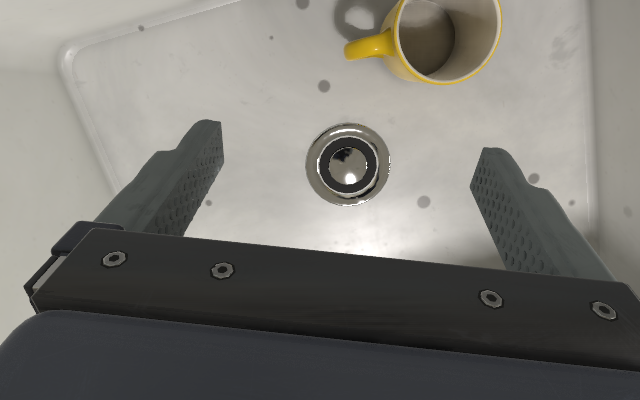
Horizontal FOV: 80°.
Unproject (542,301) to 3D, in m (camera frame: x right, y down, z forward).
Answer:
(0.042, 0.019, 0.072)

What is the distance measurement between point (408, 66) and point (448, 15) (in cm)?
11.4

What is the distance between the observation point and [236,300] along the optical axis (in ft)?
0.219

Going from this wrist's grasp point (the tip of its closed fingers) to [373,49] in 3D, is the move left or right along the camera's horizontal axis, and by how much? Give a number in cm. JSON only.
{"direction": "right", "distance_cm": 2.9}

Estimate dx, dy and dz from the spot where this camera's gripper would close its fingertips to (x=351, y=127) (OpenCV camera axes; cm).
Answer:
(2.1, -5.6, 23.4)

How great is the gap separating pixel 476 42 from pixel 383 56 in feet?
0.267

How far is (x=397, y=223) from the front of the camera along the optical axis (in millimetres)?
430

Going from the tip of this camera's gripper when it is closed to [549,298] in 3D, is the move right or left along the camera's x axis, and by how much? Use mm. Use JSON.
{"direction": "right", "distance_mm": 31}

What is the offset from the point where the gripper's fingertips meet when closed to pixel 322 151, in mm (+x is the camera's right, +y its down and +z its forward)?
(-9, -32, 244)

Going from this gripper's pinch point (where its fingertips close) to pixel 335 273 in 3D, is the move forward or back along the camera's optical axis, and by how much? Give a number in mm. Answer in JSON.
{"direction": "back", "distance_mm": 89}

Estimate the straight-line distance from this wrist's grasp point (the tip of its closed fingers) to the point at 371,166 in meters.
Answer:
0.252

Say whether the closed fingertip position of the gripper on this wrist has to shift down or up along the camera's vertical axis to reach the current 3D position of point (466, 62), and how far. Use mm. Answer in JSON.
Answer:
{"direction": "up", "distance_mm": 95}

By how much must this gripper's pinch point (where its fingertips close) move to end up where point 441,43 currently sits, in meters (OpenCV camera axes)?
(0.104, -0.131, 0.204)

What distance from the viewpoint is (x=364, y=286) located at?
7.2cm

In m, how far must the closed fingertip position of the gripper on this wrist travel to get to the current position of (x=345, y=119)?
0.242

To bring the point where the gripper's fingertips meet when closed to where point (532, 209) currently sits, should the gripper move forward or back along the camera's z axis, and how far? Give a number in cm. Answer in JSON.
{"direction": "back", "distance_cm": 4.3}

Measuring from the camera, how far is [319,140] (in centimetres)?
40.1

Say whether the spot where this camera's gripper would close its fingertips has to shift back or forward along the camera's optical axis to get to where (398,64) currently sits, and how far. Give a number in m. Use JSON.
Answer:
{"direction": "forward", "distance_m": 0.146}

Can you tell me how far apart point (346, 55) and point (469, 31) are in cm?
11.2

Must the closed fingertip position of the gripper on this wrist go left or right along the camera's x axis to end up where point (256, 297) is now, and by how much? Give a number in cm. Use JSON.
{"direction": "left", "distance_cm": 2.3}
